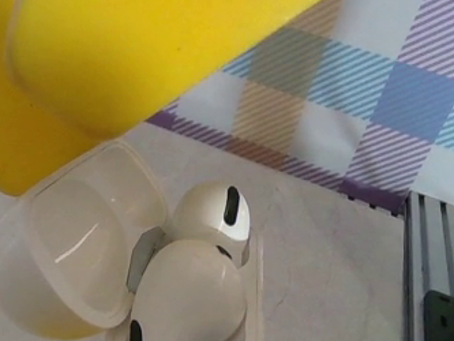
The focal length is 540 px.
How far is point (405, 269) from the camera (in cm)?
59.9
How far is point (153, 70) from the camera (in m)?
0.05
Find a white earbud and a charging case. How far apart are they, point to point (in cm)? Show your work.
White earbud: at (210, 214), depth ≈ 8.6 cm
Charging case: at (62, 251), depth ≈ 6.8 cm
Gap across the image ≈ 2.0 cm
Depth gap = 8.6 − 6.8 = 1.8 cm
Total distance = √(gap across the image² + depth gap²) = √(2.0² + 1.8²) = 2.7 cm
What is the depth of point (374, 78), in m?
0.69
